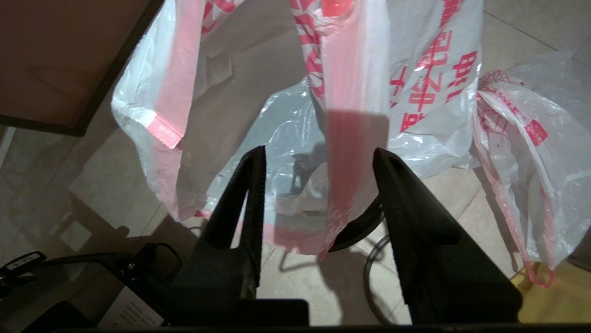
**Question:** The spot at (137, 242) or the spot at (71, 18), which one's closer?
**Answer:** spot at (71, 18)

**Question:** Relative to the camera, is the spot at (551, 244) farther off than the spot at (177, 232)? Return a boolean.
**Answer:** false

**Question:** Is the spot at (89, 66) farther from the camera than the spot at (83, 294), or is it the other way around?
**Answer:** spot at (89, 66)

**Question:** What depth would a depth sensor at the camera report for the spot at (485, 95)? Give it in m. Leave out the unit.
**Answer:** 0.482

